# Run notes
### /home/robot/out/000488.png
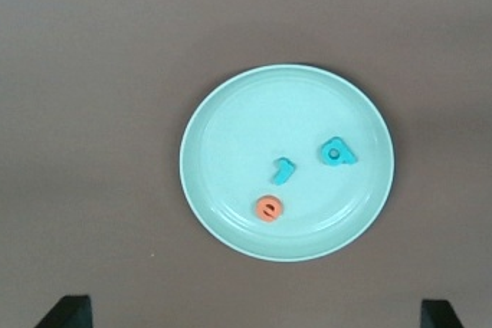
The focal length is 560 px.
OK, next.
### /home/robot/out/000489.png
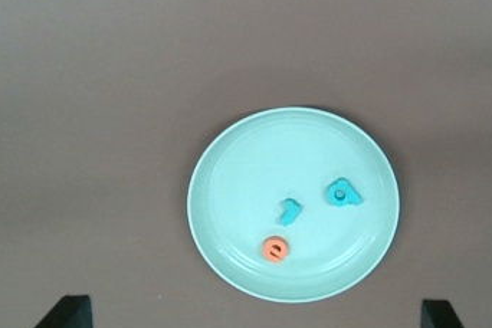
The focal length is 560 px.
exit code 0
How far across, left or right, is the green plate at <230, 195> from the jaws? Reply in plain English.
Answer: 0.051 meters left or so.
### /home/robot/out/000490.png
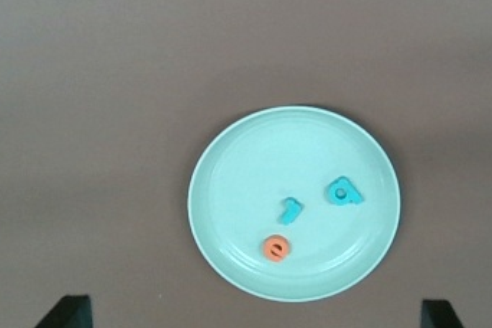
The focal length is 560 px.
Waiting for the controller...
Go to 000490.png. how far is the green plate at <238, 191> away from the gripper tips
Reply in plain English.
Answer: My estimate: 0.378 meters.
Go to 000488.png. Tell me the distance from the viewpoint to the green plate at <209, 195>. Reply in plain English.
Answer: About 0.541 meters from the camera.
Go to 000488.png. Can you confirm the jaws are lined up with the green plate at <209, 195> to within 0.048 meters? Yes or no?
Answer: no
